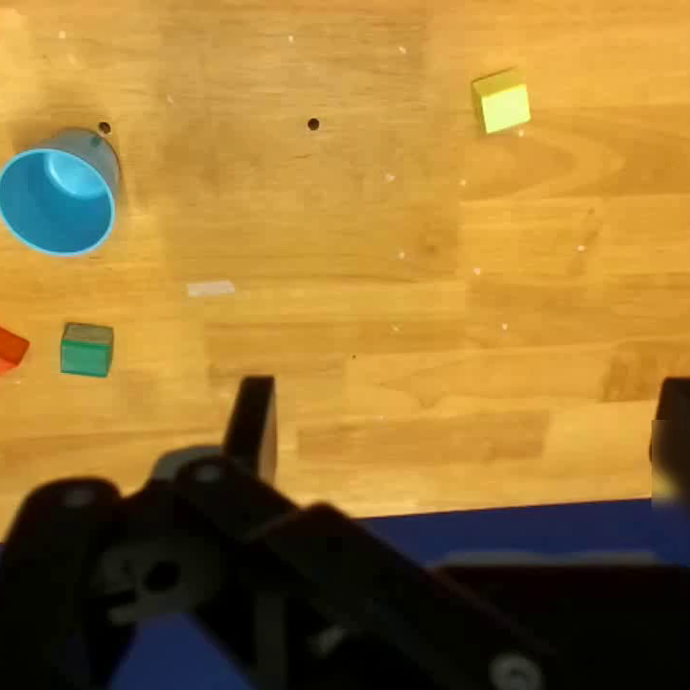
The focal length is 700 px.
Could you tell me the width of the green block at (84, 338)? Tell me briefly.
4.1 cm wide.
Any idea how wide the yellow block at (501, 97) is? Answer in a sentence.
It measures about 3.9 cm.
How far away does the green block at (84, 338) sit from the point where this was shot? Answer in a sentence.
Its depth is about 59.2 cm.
